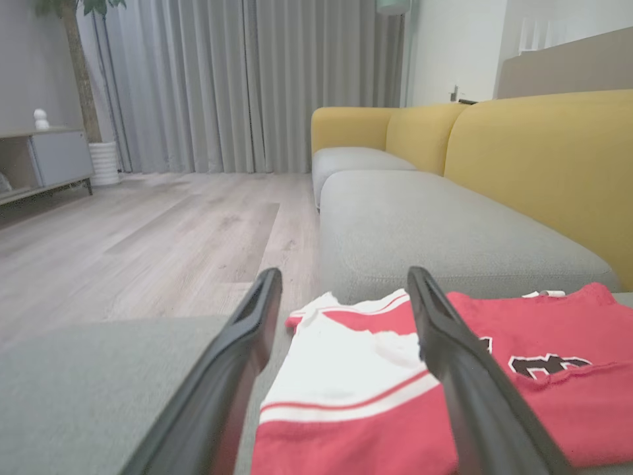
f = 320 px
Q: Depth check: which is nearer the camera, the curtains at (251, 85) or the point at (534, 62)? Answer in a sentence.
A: Looking at the curtains at (251, 85) and the point at (534, 62), what sits nearer the lens is the point at (534, 62).
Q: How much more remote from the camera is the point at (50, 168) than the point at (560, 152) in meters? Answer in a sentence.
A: Taking the point at (560, 152) as the reference, the point at (50, 168) is farther away by 1.34 m.
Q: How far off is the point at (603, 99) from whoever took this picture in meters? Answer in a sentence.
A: The depth of the point at (603, 99) is 0.71 m.
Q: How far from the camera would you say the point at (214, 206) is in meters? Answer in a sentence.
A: The camera is separated from the point at (214, 206) by 2.24 m.
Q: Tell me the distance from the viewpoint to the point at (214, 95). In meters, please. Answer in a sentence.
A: From the lens, the point at (214, 95) is about 3.33 m away.
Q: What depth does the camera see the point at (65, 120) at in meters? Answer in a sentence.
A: Looking through the camera, the point at (65, 120) is about 2.76 m away.
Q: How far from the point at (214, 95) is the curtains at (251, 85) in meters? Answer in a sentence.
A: Taking depth into account, the curtains at (251, 85) and the point at (214, 95) are 0.38 m apart.
